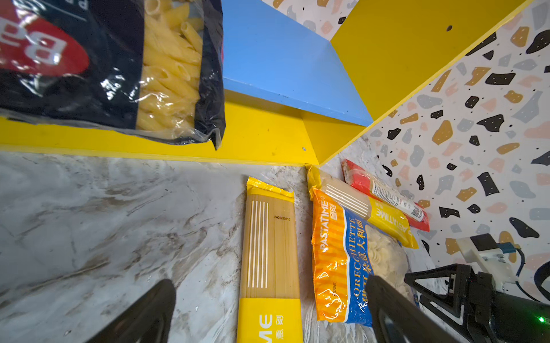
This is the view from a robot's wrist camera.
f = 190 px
(1) In this photo, with respect to the red pack seen at (361, 180), does the Barilla bag seen at (117, 65) appear left or right?
Solution: left
(2) compared to the Barilla bag seen at (117, 65), is the red pack seen at (361, 180) closer to or farther from the camera?
Solution: farther
(3) Regarding the picture, is the Barilla bag seen at (117, 65) down or up from the red pack seen at (361, 180)?
Solution: up
